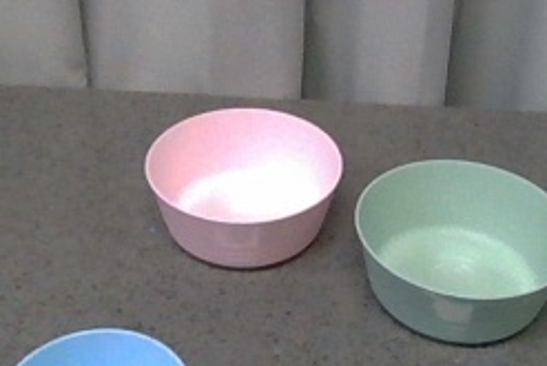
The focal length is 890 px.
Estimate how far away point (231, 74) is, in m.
0.685
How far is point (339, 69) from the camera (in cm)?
70.0
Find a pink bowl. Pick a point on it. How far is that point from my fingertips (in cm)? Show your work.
Where the fingertips would meet: pixel (318, 299), depth ≈ 10.0 cm
Pink bowl: pixel (244, 180), depth ≈ 58.7 cm
Ahead = object depth - fingertip depth = 58.7 - 10.0 = 48.7 cm
Right of the fingertips ≈ -1.1 cm
Down from the fingertips ≈ 3.0 cm
Straight-line distance = sqrt(ahead^2 + right^2 + down^2) = sqrt(48.7^2 + (-1.1)^2 + 3.0^2) = 48.8 cm
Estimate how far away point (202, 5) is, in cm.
65.7
